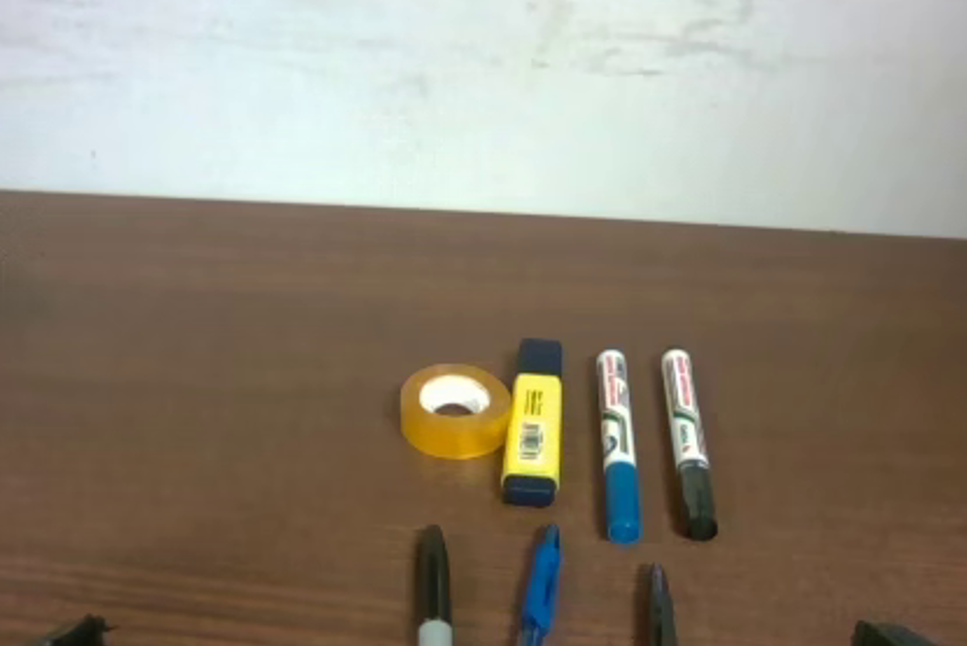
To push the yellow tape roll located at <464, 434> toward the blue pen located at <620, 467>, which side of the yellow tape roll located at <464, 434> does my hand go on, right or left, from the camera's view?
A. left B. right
A
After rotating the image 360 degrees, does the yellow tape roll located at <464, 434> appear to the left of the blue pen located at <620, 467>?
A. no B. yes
B
